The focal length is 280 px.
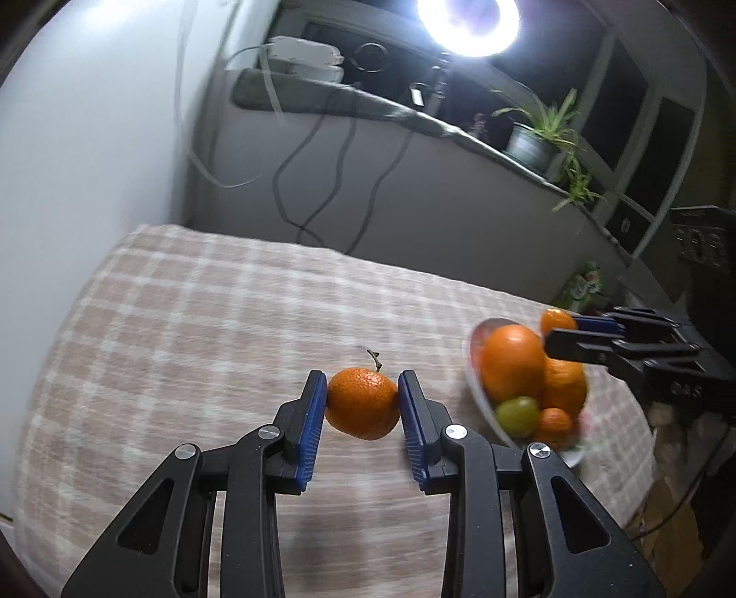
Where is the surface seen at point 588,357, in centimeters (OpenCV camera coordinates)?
(12.6, 2.9, 12.0)

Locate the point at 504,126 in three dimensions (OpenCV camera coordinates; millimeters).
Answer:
(676, -855, 1024)

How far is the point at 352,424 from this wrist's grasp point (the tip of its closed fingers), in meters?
0.023

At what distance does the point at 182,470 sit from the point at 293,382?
137mm

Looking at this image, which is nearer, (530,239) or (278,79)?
(278,79)

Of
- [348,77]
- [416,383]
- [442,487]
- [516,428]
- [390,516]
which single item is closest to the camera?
[442,487]

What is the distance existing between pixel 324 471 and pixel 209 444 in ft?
0.236

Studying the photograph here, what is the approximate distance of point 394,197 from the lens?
0.560m

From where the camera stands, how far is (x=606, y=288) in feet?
2.884

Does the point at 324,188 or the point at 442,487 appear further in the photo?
the point at 324,188

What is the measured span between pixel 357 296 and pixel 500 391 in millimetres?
163

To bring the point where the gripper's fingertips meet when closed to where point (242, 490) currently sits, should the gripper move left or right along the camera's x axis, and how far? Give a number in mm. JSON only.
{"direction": "left", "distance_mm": 29}

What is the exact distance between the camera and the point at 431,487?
0.067m

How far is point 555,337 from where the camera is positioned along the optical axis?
0.137 m

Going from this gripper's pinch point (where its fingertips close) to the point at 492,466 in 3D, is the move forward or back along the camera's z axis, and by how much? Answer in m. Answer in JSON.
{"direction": "back", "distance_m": 0.069}

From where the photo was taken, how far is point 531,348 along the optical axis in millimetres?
203

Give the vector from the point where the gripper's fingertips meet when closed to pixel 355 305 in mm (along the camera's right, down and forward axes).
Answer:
(-7, -35, 143)

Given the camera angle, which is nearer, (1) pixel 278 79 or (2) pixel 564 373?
(2) pixel 564 373

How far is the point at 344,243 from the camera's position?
624 mm

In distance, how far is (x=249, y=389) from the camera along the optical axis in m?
0.175

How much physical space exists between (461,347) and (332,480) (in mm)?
190

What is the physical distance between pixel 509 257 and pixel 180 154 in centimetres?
82.1

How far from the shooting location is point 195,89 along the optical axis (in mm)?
291

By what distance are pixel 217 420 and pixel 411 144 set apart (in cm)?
53.7

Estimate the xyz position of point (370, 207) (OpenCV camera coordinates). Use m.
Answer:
(0.017, -0.206, 0.566)

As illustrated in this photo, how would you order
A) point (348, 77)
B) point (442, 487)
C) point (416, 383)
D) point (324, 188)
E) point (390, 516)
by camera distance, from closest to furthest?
point (442, 487) → point (416, 383) → point (390, 516) → point (324, 188) → point (348, 77)

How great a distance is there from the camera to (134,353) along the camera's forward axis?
0.505 ft
